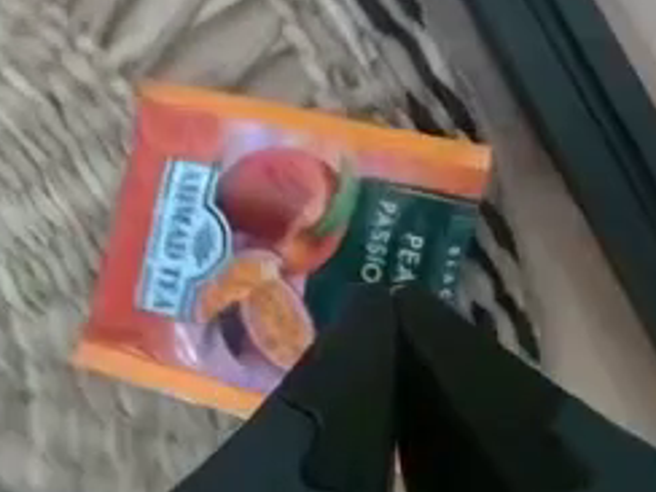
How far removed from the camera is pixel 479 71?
180mm

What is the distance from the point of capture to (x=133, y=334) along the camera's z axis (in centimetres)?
18.6

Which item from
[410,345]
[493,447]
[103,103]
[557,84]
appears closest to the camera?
[493,447]

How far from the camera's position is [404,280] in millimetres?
175

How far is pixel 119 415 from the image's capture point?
0.195m

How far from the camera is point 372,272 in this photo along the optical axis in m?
0.176

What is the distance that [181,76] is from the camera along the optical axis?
18.8 centimetres

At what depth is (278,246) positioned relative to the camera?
179 millimetres

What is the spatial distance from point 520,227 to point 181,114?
7.5 cm

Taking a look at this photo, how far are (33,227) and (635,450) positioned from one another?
0.513ft

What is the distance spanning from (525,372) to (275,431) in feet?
0.085

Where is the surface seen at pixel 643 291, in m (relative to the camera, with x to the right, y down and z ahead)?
(0.062, 0.009, 0.175)

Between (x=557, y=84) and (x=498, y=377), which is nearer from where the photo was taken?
(x=498, y=377)

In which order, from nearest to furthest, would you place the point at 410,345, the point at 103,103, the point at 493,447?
the point at 493,447, the point at 410,345, the point at 103,103

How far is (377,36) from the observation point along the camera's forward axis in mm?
181

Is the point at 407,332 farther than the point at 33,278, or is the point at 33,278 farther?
the point at 33,278

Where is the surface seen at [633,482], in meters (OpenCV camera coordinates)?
(0.021, 0.016, 0.063)

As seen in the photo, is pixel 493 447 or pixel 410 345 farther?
pixel 410 345

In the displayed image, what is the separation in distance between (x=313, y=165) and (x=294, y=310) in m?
0.030

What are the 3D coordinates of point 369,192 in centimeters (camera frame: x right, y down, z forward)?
(0.8, -1.1, 17.6)

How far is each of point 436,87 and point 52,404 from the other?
10.9cm

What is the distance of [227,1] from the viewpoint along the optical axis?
18.6cm

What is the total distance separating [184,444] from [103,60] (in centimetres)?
8.6
